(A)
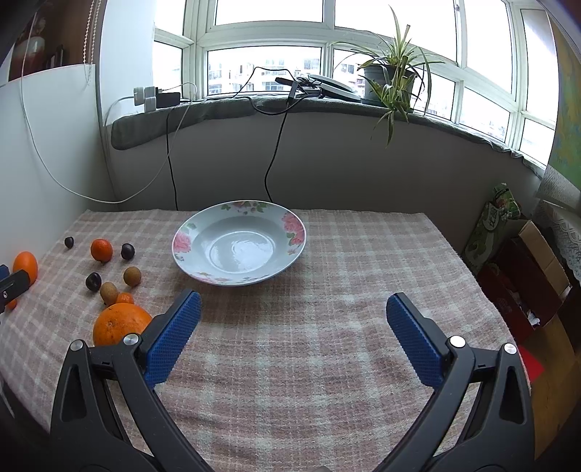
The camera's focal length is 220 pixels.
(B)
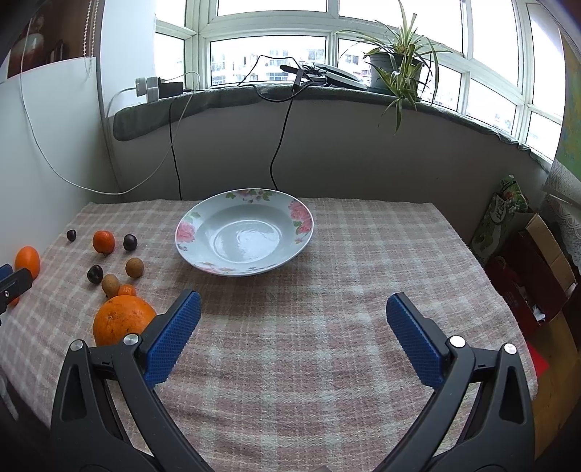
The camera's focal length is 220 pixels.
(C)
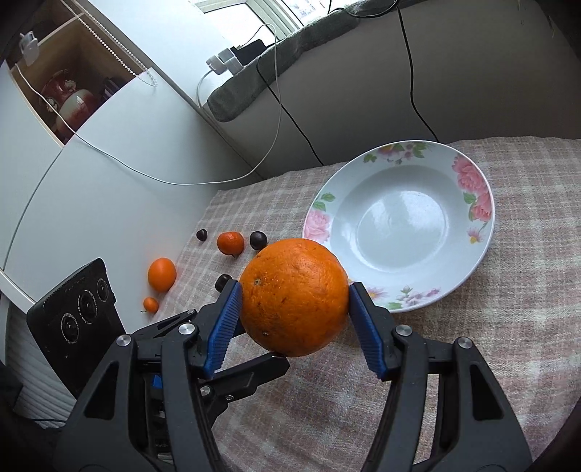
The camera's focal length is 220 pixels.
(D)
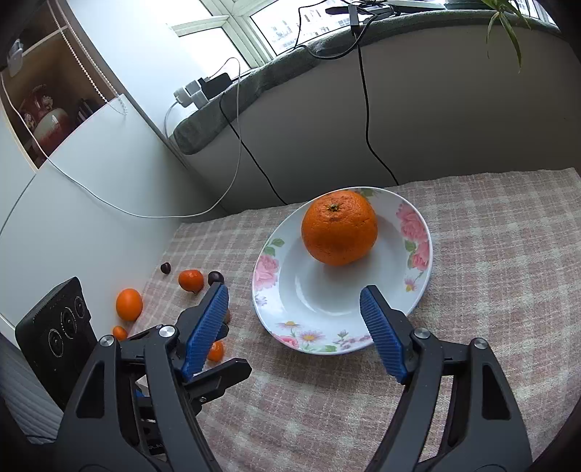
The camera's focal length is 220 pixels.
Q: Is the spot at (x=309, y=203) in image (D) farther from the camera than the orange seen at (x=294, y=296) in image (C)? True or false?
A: True
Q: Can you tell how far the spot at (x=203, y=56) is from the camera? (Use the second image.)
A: 34.1 inches
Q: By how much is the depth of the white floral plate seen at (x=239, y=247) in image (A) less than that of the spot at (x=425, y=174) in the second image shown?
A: 7.3 inches
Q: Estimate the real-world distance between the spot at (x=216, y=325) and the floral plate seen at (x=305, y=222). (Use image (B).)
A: 6.6 inches
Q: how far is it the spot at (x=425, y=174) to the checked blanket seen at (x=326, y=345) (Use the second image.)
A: 19.9 inches
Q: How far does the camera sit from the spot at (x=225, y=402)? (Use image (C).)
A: 3.6 inches
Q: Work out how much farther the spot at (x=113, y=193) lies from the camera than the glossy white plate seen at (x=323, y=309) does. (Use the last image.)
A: 7.6 inches
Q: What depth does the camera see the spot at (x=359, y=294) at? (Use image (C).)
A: 4.0 inches
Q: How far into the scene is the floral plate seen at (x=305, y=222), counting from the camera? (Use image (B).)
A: 11.4 inches
